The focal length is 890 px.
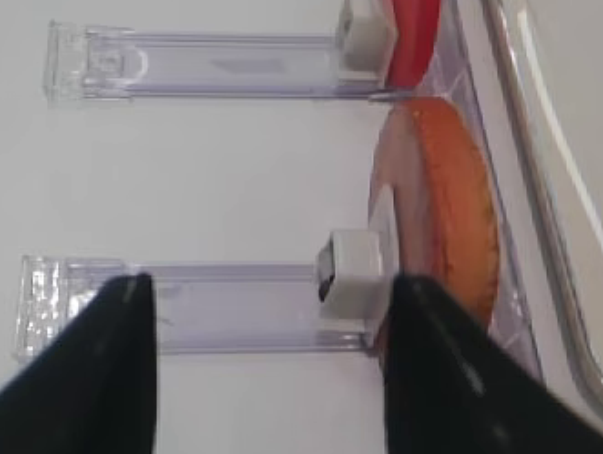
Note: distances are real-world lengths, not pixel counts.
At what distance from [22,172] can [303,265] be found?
0.13 m

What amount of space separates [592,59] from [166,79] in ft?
0.65

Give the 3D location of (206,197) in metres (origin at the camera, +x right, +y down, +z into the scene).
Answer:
(-0.040, -0.012, 0.376)

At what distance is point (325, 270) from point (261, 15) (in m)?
0.17

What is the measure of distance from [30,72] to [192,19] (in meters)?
0.08

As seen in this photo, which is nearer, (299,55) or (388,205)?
(388,205)

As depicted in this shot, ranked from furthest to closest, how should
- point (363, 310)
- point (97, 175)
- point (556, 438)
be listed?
point (97, 175), point (363, 310), point (556, 438)

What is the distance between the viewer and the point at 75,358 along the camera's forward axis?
94 millimetres

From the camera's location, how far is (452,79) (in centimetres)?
39.1

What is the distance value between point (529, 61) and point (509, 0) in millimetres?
39

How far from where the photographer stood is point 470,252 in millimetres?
268

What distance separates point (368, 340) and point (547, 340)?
0.221ft

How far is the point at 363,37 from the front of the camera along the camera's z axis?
0.38 metres

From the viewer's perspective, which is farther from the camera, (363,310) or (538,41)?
(538,41)

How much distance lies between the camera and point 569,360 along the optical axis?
34.6 cm

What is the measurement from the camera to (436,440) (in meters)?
0.10

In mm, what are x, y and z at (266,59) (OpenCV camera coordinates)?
(-16, -78, 412)

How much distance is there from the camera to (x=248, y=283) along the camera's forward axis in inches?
14.04

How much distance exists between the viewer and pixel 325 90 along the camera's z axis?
405 mm

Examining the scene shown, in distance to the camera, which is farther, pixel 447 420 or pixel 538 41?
pixel 538 41

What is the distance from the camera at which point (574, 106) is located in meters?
0.41

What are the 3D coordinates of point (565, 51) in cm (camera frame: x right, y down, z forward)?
(12.5, -8.2, 42.0)

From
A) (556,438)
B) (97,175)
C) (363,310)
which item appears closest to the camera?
(556,438)
